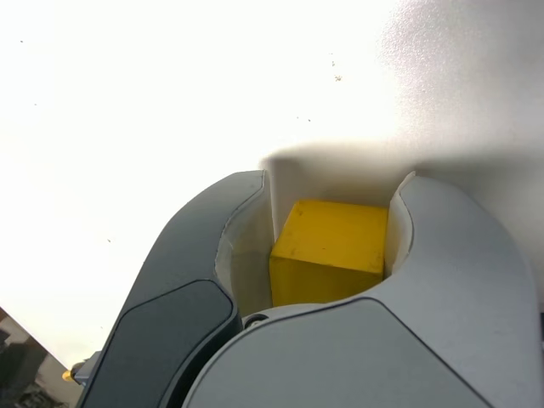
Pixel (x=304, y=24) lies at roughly 4.6 inches from the camera.
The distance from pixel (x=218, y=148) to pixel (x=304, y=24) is 2.6 inches.
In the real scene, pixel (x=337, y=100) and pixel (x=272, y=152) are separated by 1.4 inches, point to point.
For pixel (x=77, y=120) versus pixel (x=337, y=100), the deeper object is pixel (x=77, y=120).
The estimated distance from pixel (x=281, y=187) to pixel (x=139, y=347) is 4.1 inches.
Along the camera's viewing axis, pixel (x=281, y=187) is 6.2 inches out.
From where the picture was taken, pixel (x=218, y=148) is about 6.2 inches away.
